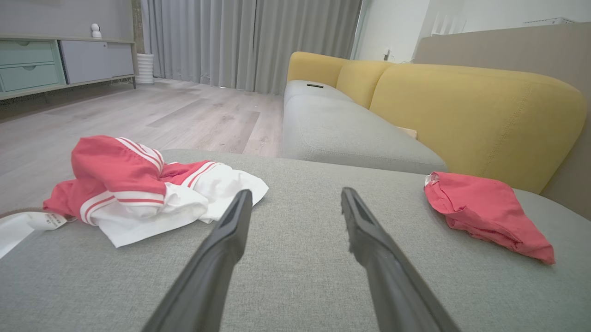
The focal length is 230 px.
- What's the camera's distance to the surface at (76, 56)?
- 1.700 m
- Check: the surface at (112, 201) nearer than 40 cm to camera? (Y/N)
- Y
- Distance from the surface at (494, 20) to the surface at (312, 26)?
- 2.564 m
